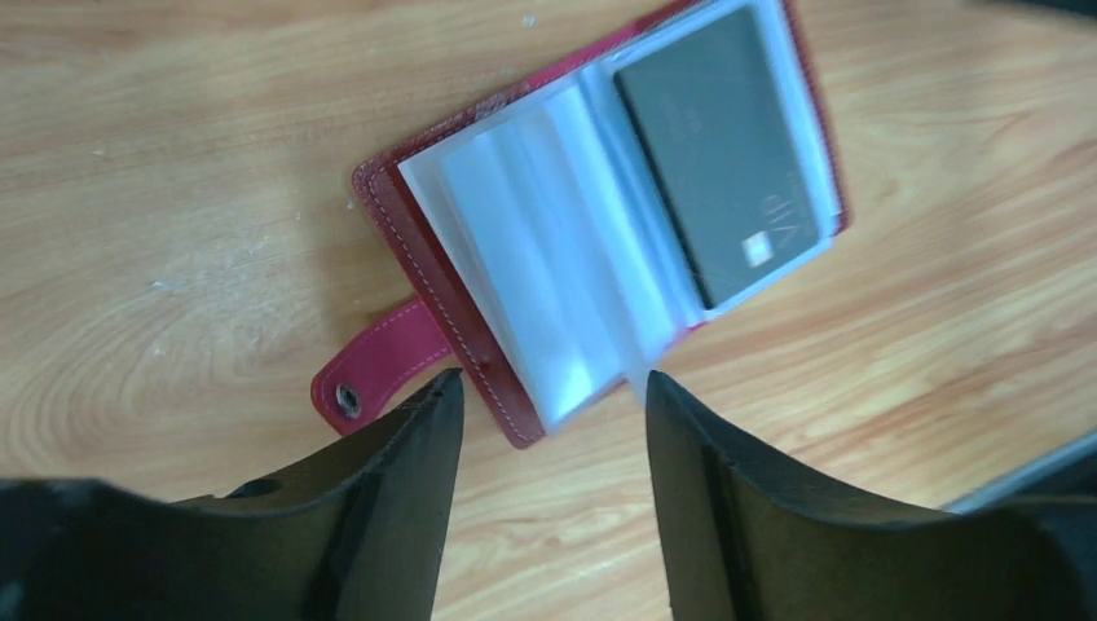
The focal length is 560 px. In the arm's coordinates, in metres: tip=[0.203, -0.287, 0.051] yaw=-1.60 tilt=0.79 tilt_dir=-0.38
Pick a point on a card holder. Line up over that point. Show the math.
Card holder: at (518, 258)
Going straight down, the gripper lands at: (523, 358)
Error right in the image ≈ -0.003 m
Error up in the image ≈ 0.032 m
Image right, in the arm's axes = (cos(yaw), sin(yaw)) = (cos(-1.60), sin(-1.60)) = (-0.029, -1.000)
Image up, in the arm's axes = (-sin(yaw), cos(yaw)) = (1.000, -0.029)
Move = error right × image right + error up × image up = -0.003 × (-0.029, -1.000) + 0.032 × (1.000, -0.029) = (0.032, 0.002) m
Target = tip + move = (0.203, -0.287) + (0.032, 0.002) = (0.235, -0.285) m
Length of the move = √(0.032² + 0.002²) = 0.032 m
Lined up before the move (within 0.02 m)? 0.032 ≥ 0.02, so no
